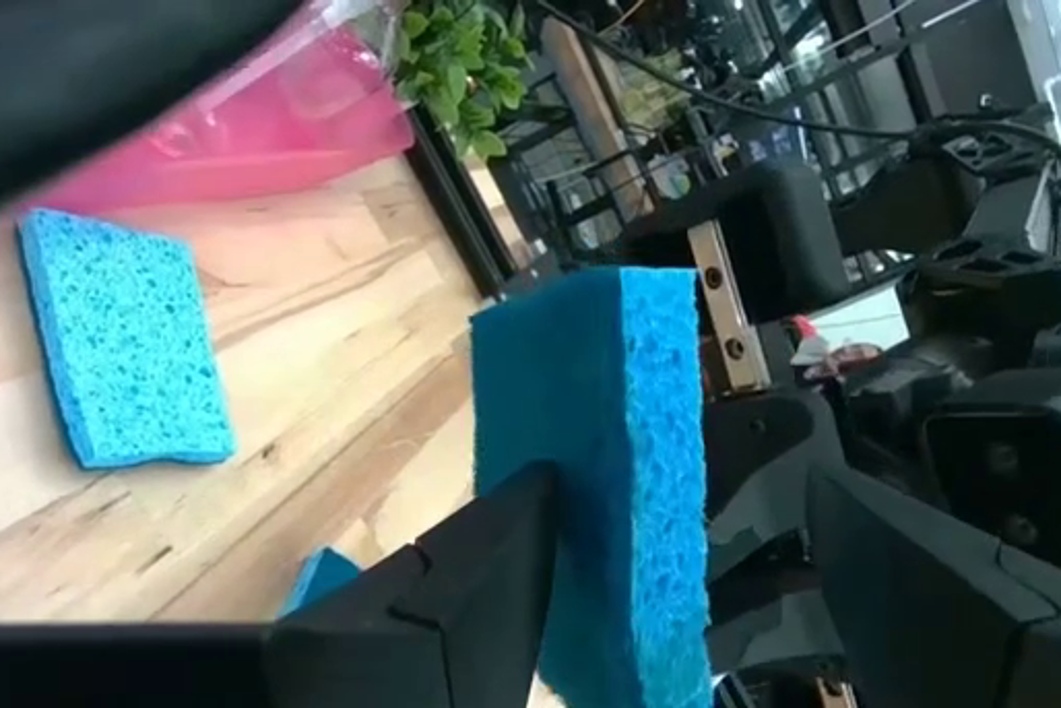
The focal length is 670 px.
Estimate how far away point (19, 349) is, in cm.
24.1
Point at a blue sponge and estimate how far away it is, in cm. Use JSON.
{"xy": [114, 281], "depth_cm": 26.9}
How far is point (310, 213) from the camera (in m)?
0.434
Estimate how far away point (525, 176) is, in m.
2.832
